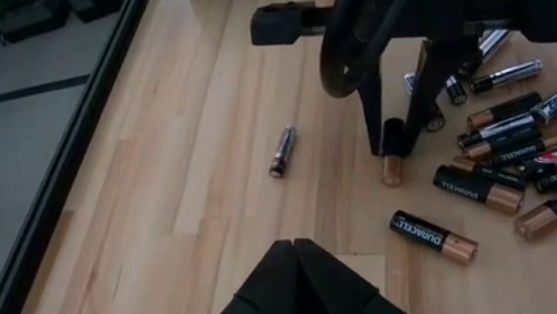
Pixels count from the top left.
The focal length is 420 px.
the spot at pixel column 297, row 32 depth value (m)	0.256
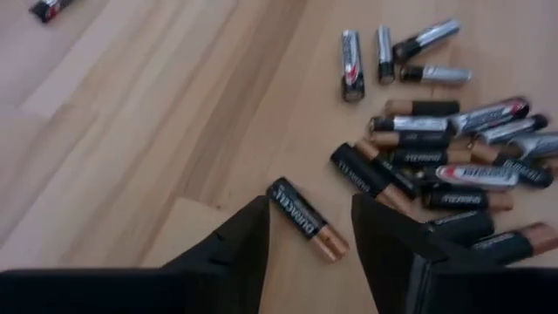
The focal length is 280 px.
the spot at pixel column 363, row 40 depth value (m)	0.200
